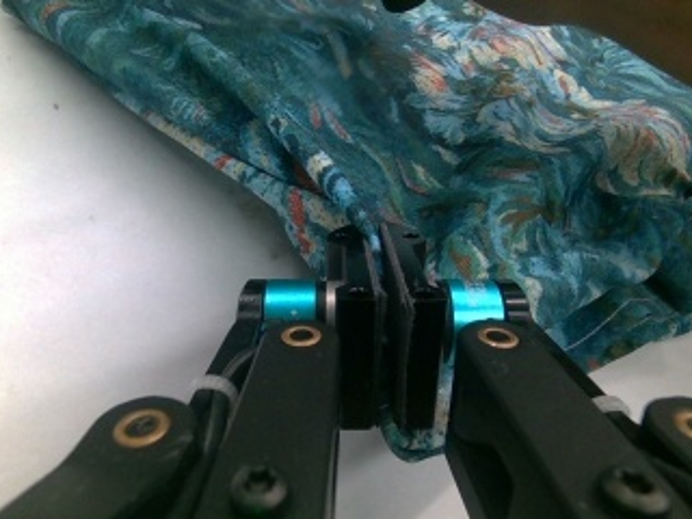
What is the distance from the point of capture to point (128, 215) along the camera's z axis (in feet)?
0.451

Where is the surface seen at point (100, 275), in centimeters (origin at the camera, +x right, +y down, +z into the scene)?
(-6.7, 0.4, 12.5)

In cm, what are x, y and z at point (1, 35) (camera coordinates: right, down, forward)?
(-12.3, -8.0, 16.2)

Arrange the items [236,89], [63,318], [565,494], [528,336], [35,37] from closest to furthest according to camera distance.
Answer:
1. [565,494]
2. [528,336]
3. [63,318]
4. [236,89]
5. [35,37]

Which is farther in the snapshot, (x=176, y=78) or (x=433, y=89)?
(x=433, y=89)

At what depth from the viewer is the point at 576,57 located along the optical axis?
0.269m

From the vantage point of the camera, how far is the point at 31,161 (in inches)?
5.41

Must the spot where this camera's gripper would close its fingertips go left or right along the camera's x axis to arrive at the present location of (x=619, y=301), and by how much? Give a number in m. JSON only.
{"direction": "right", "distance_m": 0.091}

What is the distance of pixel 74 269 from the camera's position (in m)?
0.123

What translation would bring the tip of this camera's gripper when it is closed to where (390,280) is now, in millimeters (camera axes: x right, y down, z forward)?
(2, 2, -19)

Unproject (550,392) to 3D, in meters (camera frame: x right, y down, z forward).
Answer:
(0.027, 0.018, 0.063)

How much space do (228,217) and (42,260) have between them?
0.172 feet

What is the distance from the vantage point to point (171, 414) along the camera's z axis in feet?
0.194

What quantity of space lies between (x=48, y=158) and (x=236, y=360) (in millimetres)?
107

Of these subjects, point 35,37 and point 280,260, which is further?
point 35,37

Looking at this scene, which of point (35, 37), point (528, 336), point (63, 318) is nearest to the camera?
point (528, 336)

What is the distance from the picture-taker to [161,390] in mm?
113

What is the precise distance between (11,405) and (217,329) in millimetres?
49

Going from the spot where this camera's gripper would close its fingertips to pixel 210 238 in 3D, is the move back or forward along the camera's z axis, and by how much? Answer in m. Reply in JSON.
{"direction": "forward", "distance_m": 0.029}

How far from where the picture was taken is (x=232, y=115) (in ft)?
0.453

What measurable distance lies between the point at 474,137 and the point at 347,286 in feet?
0.398

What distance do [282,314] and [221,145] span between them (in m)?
0.068

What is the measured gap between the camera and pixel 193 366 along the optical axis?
0.390 ft

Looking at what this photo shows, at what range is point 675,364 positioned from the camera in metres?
0.167

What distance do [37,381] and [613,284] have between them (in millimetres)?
177

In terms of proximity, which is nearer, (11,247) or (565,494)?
(565,494)

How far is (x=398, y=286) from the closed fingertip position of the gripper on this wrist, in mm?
25
